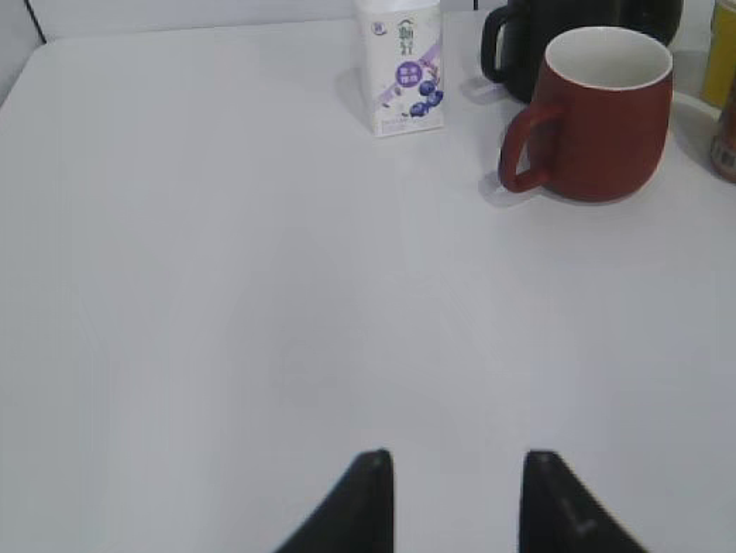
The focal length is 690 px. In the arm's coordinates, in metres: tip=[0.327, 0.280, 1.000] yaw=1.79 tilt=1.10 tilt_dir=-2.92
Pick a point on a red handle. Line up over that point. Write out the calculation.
Red handle: at (542, 113)
Where the gripper would land: below the picture
Offset right in the picture ~ 0.056 m
Offset up in the picture ~ 0.313 m
Picture right, in the arm's axes = (cos(yaw), sin(yaw)) = (cos(1.79), sin(1.79)) = (-0.217, 0.976)
Picture up, in the arm's axes = (-sin(yaw), cos(yaw)) = (-0.976, -0.217)
Move = offset right * picture right + offset up * picture up = 0.056 * (-0.217, 0.976) + 0.313 * (-0.976, -0.217) = (-0.318, -0.013) m
New position = tip + move = (0.327, 0.280) + (-0.318, -0.013) = (0.009, 0.267) m
Distance to move = sqrt((-0.318)**2 + (-0.013)**2) = 0.318 m
Lined up already (within 0.02 m)? 0.318 >= 0.02, so no
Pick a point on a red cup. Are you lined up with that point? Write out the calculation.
Red cup: at (591, 127)
Where the gripper would land: below the picture
Offset right in the picture ~ 0.086 m
Offset up in the picture ~ 0.307 m
Picture right, in the arm's axes = (cos(yaw), sin(yaw)) = (cos(1.79), sin(1.79)) = (-0.217, 0.976)
Picture up, in the arm's axes = (-sin(yaw), cos(yaw)) = (-0.976, -0.217)
Move = offset right * picture right + offset up * picture up = 0.086 * (-0.217, 0.976) + 0.307 * (-0.976, -0.217) = (-0.318, 0.017) m
New position = tip + move = (0.327, 0.280) + (-0.318, 0.017) = (0.009, 0.297) m
Distance to move = sqrt((-0.318)**2 + 0.017**2) = 0.318 m
Lined up (within 0.02 m)? 0.318 >= 0.02, so no
